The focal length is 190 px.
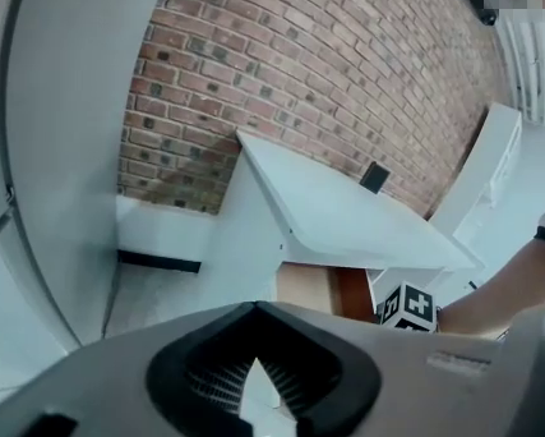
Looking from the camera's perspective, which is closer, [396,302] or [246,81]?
[396,302]

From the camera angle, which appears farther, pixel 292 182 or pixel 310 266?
pixel 310 266

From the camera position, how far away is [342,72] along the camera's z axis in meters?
0.655

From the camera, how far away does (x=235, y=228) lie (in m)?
0.540

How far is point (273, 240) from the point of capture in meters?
0.327

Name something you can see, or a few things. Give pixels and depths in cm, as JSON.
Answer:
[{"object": "drawer", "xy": [327, 289], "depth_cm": 52.1}, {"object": "brick wall", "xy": [308, 53], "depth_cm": 57.6}]

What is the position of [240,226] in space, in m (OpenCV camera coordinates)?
(-0.084, 0.022, 0.502)

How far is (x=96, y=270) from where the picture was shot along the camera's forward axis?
0.445 m

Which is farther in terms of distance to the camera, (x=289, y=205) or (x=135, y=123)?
(x=135, y=123)

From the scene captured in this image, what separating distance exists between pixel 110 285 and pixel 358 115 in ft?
4.345

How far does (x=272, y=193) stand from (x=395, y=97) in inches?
38.23

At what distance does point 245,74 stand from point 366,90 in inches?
21.73

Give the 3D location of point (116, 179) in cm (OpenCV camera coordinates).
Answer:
(-55.6, -13.7, 55.2)

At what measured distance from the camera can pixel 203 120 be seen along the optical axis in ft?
2.011

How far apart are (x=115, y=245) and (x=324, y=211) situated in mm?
859

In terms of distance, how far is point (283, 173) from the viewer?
0.415 m

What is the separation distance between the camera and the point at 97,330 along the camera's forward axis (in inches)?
17.43

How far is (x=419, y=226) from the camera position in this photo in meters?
0.776
